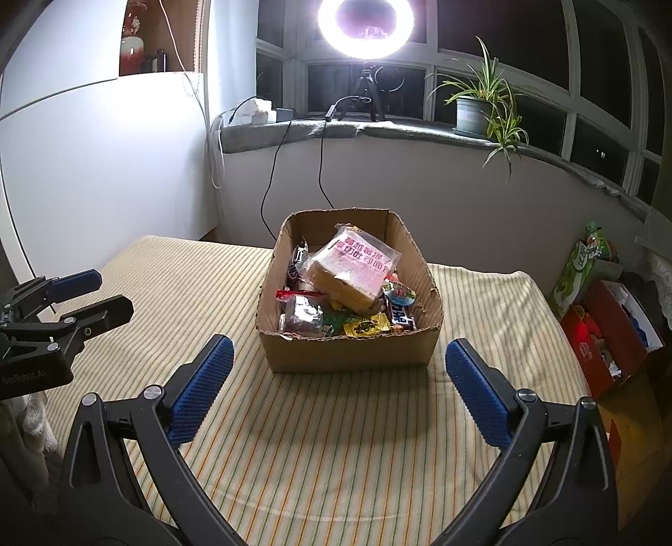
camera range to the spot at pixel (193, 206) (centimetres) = 68
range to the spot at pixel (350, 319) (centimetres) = 28
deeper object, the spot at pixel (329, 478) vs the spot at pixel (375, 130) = spot at pixel (375, 130)
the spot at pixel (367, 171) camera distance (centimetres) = 62
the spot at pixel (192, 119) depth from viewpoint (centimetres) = 58
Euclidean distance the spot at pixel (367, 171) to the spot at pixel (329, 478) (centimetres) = 63
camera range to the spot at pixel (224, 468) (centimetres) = 15
